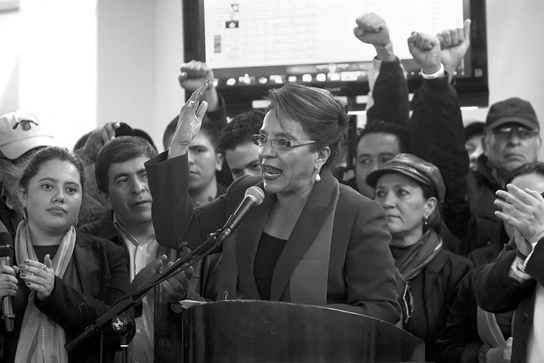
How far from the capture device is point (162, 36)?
10805mm

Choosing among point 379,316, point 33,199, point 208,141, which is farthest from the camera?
point 208,141

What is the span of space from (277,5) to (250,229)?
128 inches

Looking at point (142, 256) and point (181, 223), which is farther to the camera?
point (142, 256)

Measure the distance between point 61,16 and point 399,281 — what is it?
222 inches

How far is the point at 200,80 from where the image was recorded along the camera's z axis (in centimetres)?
733

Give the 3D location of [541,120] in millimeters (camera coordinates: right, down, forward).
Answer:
(1424, -321, 8961)

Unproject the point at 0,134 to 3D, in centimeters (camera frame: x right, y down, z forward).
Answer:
(-109, -19, 681)

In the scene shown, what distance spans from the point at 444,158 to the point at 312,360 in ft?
10.6

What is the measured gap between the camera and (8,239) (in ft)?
16.3

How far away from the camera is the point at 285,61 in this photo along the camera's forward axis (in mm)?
7758

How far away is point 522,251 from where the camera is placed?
4.54 metres

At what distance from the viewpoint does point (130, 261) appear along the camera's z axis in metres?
6.00

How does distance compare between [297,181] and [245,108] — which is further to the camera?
[245,108]

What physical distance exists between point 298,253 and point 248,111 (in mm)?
3042

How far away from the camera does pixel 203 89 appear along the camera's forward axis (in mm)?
4609

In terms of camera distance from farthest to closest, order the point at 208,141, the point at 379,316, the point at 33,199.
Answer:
the point at 208,141, the point at 33,199, the point at 379,316

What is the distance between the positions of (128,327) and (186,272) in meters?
0.63

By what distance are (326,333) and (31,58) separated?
7.61 meters

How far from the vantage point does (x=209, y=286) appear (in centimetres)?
575

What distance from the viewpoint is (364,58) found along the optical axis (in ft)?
25.2

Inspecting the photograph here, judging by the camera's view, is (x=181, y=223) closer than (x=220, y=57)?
Yes

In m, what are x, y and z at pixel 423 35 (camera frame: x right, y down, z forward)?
(0.59, -0.57, 6.58)
